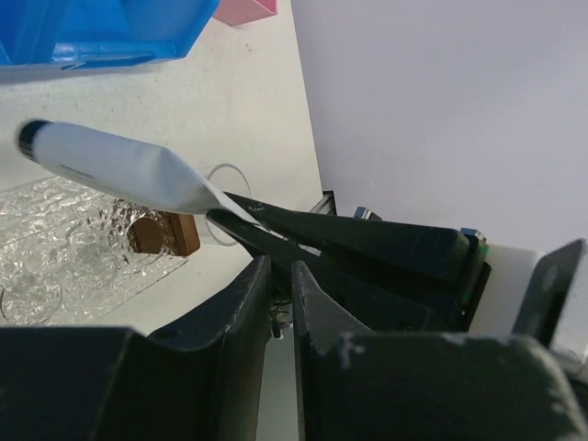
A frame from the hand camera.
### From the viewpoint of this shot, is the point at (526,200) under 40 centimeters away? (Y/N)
N

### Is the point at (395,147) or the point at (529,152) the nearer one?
The point at (529,152) is nearer.

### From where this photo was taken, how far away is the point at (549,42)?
Estimated at 56.1 centimeters.

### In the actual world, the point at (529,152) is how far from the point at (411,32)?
~30.1 centimeters

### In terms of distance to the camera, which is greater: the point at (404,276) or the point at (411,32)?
The point at (411,32), by depth.

